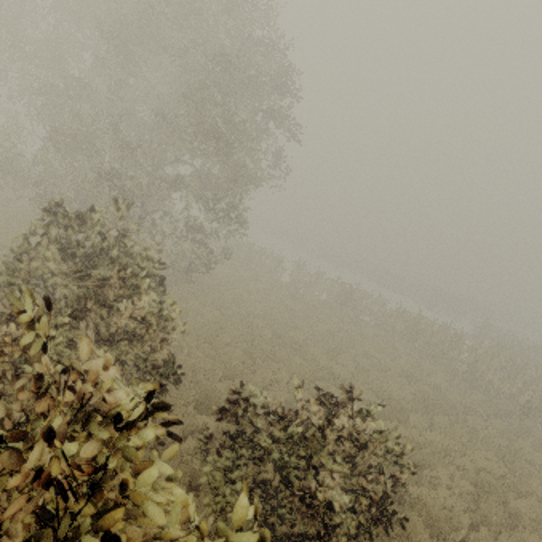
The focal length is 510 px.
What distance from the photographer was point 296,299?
2703 cm

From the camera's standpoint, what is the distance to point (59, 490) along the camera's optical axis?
2398 mm

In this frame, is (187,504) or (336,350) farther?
(336,350)

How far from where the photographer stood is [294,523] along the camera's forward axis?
697 centimetres

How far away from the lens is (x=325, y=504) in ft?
21.1

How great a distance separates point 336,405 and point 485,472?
7886 millimetres

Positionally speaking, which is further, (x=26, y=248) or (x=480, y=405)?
(x=480, y=405)

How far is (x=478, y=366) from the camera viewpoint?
2397 cm

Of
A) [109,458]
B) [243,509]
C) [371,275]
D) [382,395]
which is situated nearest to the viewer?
[243,509]

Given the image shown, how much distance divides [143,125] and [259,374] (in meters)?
12.9

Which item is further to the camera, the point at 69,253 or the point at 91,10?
the point at 91,10

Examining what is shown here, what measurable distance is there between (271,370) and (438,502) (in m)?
6.03

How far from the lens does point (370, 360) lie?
802 inches

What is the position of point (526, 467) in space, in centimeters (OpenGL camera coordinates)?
(688, -520, -1493)

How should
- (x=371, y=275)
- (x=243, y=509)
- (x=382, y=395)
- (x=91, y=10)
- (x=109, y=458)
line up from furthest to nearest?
1. (x=371, y=275)
2. (x=91, y=10)
3. (x=382, y=395)
4. (x=109, y=458)
5. (x=243, y=509)

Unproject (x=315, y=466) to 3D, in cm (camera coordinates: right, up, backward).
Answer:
(52, -232, -657)

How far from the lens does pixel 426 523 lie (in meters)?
10.2

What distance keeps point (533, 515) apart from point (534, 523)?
48 cm

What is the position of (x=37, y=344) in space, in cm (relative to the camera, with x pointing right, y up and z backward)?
(-154, -46, -337)

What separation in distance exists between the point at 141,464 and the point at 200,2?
18034 mm

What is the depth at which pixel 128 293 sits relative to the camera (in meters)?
8.18

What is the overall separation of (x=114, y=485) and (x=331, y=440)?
12.6 ft

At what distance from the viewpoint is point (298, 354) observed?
1819 centimetres
